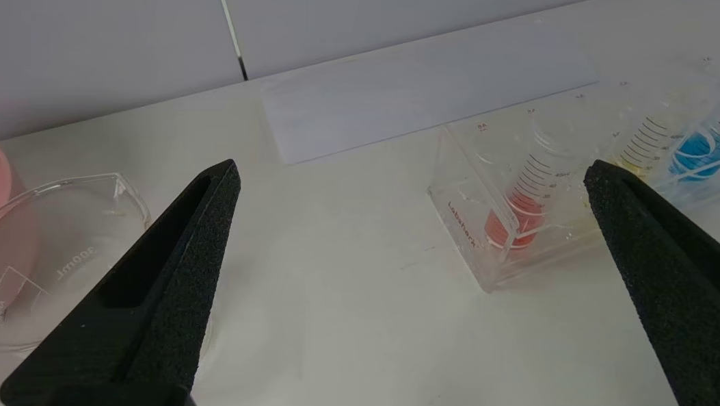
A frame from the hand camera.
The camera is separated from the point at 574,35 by 0.434 m.
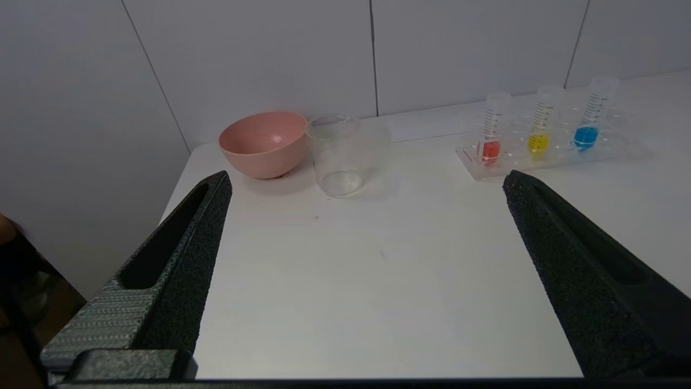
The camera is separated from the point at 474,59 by 0.667 m.
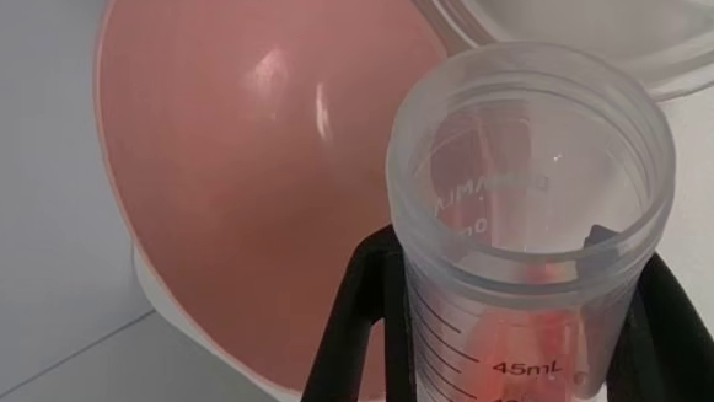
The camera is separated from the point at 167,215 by 0.290 m.
